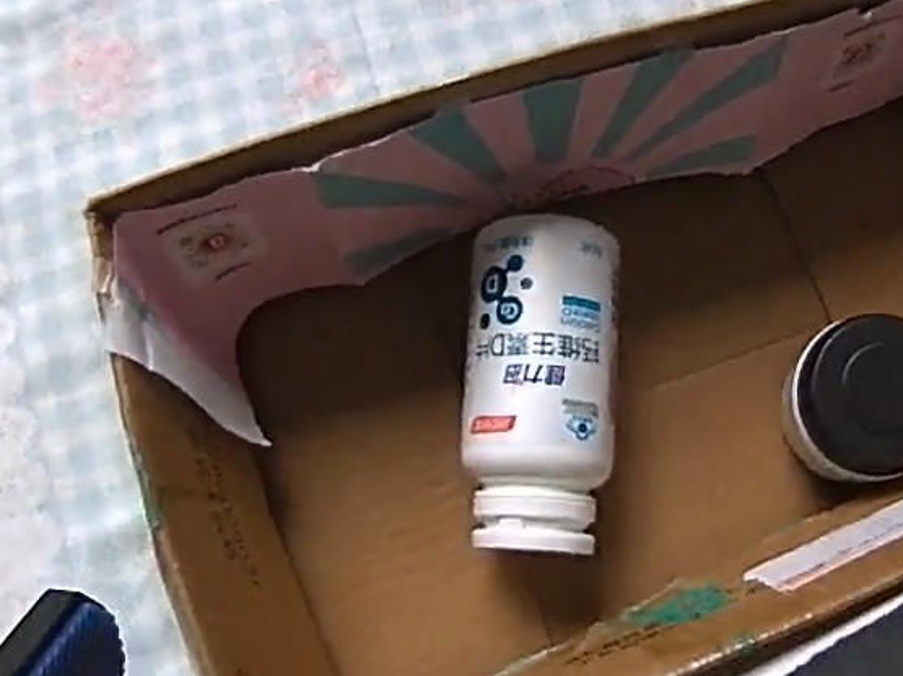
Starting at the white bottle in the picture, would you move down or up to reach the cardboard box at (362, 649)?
down
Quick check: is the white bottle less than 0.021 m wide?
no
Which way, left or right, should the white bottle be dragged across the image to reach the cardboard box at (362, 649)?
left
